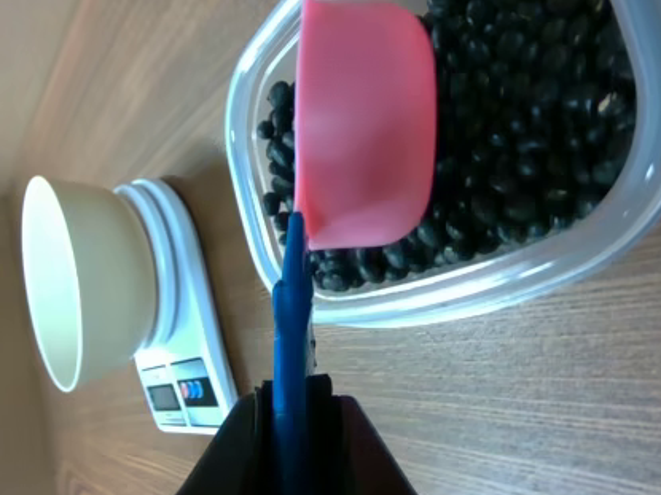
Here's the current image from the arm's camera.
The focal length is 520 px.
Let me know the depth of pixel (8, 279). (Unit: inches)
Close to 40.4 in.
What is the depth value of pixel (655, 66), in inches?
I'd estimate 4.1 in.
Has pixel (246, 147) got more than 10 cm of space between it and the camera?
yep
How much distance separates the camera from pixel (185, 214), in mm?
It's roughly 397 mm from the lens.
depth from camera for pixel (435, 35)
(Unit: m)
Maybe 0.178 m.
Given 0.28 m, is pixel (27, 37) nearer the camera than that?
nope
